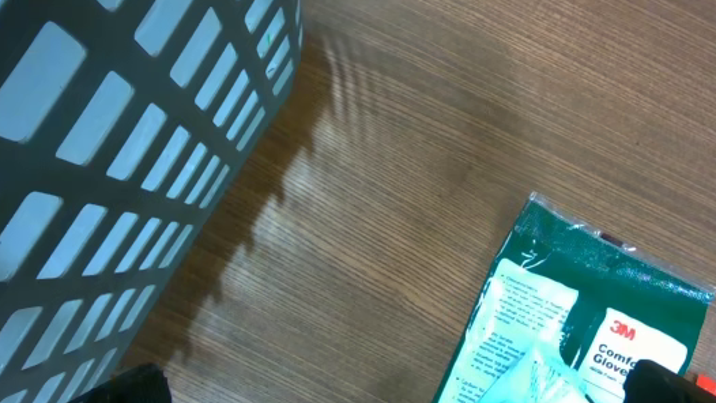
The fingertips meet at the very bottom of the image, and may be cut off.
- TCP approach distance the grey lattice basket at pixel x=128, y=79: 5.5 cm
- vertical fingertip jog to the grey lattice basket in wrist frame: Up by 5.7 cm
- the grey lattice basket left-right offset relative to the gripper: Left by 7.4 cm
